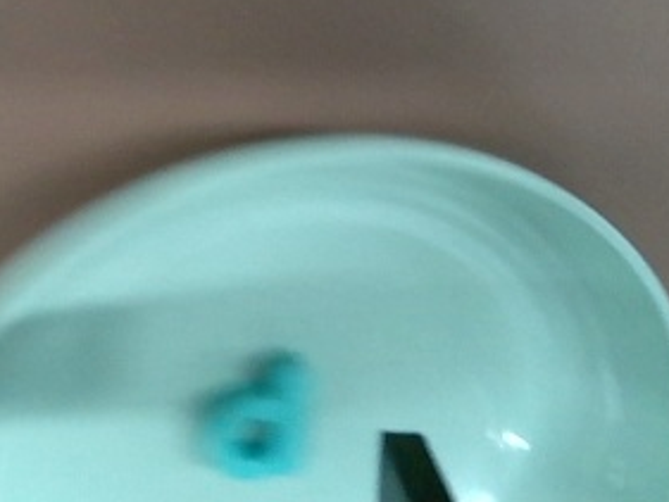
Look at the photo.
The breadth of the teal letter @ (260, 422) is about 2.5 cm.
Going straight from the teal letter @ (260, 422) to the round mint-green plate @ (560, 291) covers 7.9 cm.
